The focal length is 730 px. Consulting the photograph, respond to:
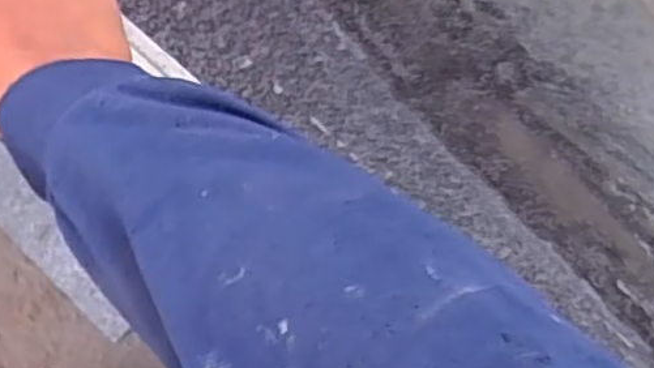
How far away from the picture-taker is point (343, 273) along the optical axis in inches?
7.64

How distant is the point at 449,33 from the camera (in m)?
0.422

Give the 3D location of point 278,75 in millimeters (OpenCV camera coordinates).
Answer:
(-25, -62, 430)

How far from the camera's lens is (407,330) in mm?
178

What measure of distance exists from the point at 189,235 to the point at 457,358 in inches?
3.64

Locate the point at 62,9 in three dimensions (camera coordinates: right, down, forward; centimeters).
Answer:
(-10.7, -7.2, 32.7)

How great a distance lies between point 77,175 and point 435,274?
4.87 inches

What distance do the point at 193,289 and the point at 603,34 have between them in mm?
303

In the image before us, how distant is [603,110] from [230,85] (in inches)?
8.52

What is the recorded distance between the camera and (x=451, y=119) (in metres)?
0.421

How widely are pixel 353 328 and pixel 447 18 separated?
10.97 inches

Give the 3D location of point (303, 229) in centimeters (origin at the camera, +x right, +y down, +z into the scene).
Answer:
(-0.5, 1.3, 20.6)

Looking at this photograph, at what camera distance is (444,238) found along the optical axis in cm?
20.5

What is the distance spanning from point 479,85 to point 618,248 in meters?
0.127

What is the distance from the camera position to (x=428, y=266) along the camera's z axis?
0.192 meters

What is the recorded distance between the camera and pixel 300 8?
0.430 metres

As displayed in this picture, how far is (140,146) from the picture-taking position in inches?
9.37

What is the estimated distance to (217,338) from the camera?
0.214m
